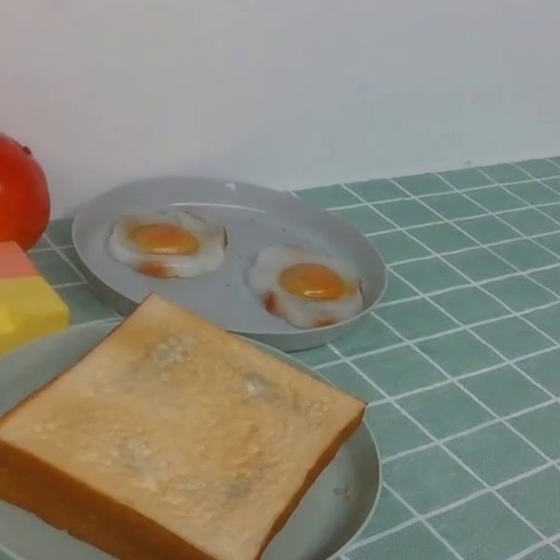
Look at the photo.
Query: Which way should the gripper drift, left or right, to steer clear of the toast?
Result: right
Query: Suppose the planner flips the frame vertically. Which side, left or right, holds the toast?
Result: left
